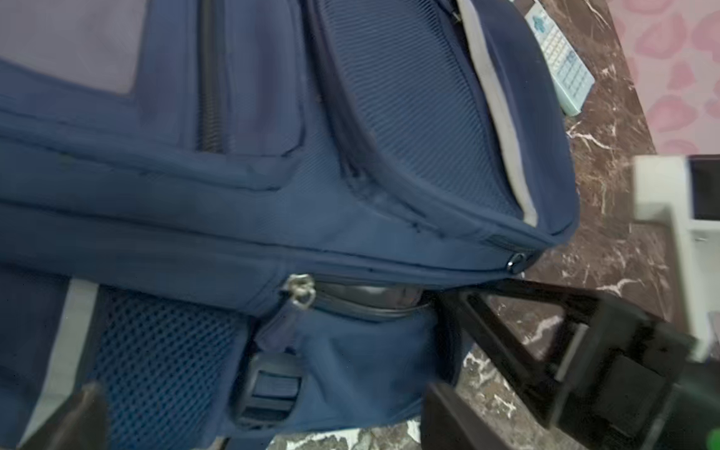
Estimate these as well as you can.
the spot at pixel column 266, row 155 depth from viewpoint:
14.8 centimeters
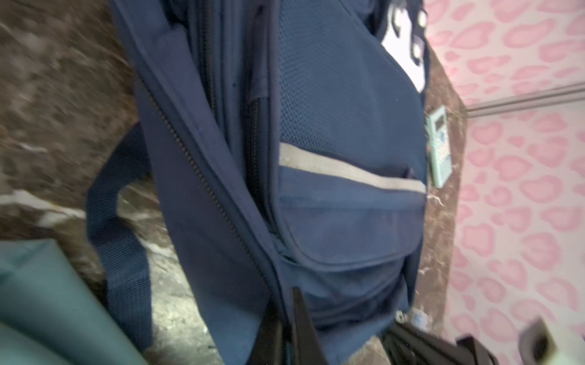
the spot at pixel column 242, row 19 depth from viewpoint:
9.1 centimeters
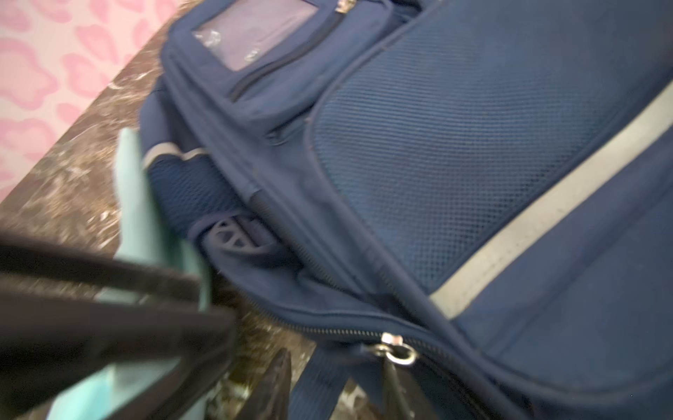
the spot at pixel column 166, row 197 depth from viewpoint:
14.0 centimeters
